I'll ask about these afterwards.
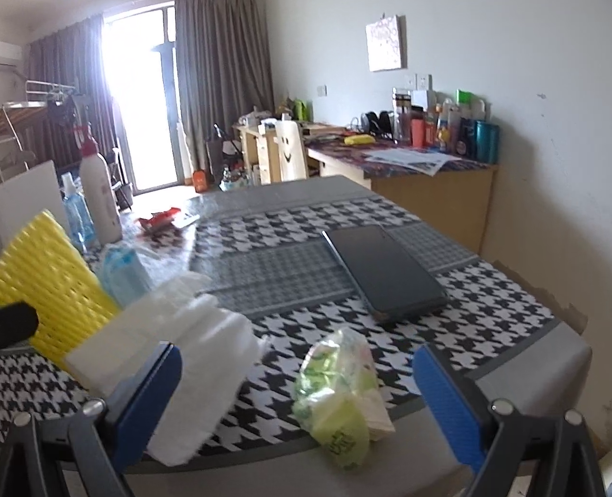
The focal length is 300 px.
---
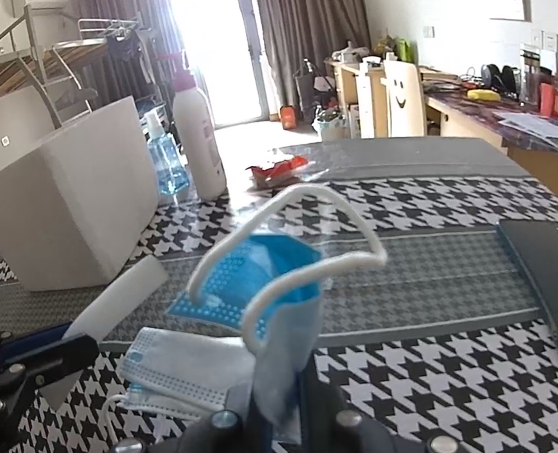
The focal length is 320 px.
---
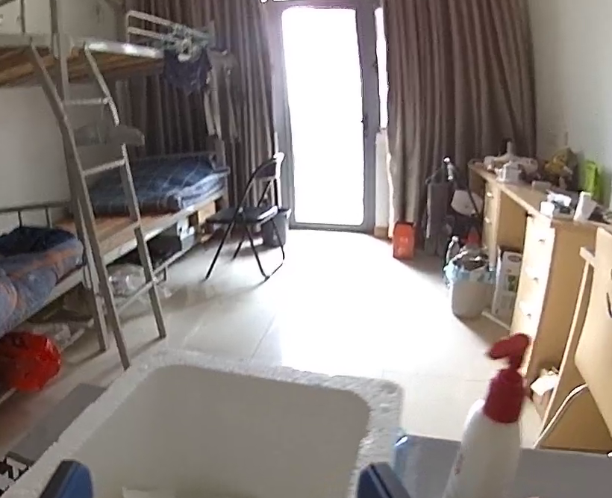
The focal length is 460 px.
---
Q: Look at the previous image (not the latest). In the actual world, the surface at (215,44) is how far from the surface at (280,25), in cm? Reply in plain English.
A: The distance from the surface at (215,44) to the surface at (280,25) is 81.2 cm.
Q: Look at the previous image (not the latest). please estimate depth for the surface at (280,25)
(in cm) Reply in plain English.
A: The range from the camera to the surface at (280,25) is 305.5 cm.
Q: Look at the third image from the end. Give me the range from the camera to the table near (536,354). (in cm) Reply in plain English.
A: The camera is separated from the table near (536,354) by 17.2 cm.
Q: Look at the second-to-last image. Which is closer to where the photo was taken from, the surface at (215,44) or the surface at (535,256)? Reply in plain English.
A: In the comparison between the surface at (215,44) and the surface at (535,256), the closer to the camera is the surface at (535,256).
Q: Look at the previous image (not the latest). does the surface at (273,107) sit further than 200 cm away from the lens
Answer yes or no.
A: Yes.
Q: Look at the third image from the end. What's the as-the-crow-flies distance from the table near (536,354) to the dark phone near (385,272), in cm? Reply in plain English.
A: A straight line from the table near (536,354) to the dark phone near (385,272) would be 16.1 cm long.
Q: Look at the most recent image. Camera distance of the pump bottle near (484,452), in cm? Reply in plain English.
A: The range from the camera to the pump bottle near (484,452) is 25.1 cm.
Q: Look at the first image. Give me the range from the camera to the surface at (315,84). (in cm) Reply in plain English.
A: The surface at (315,84) sits 219.4 cm from the camera.
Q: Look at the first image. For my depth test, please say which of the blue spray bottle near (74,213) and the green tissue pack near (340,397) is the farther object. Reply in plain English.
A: When the blue spray bottle near (74,213) and the green tissue pack near (340,397) are compared by camera distance, the farther is the blue spray bottle.
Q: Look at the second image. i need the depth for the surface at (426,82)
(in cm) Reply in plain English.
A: The distance from the camera to the surface at (426,82) is 103.9 cm.
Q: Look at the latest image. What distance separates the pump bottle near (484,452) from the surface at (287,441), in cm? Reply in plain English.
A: The Euclidean distance from the pump bottle near (484,452) to the surface at (287,441) measures 12.7 cm.
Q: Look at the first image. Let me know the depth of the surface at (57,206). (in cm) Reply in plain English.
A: The surface at (57,206) appears at a camera distance of 33.2 cm.
